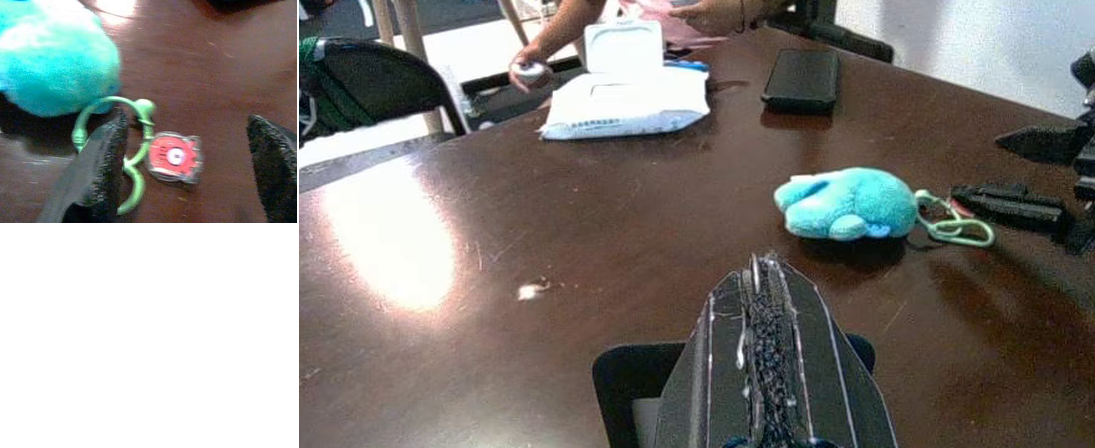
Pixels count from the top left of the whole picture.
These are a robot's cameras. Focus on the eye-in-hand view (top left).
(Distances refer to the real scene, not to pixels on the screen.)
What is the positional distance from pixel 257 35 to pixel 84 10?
158 millimetres

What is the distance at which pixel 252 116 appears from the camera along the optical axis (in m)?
0.104

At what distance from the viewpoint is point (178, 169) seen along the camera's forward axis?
13.3 cm

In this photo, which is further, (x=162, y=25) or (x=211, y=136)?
(x=162, y=25)

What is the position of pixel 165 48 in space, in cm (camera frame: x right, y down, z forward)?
(1.2, -4.7, 18.4)

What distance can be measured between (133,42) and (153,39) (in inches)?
0.67

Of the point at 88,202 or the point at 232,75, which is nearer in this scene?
the point at 88,202

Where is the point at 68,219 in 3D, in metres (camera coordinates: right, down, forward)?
(-0.020, 0.027, 0.066)

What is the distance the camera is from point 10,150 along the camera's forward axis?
0.123 metres

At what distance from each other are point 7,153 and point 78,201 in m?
0.072

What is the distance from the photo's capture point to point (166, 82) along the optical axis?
16.6 cm

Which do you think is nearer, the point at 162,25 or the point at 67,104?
the point at 67,104

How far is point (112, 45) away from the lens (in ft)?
0.475

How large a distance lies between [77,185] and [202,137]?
3.61 inches

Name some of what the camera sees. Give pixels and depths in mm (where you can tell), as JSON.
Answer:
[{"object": "small red tag", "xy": [174, 156], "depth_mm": 136}, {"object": "green ring", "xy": [130, 135]}]

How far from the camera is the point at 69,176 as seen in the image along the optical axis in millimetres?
75

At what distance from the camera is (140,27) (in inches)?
7.55

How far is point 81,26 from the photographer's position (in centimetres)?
12.8
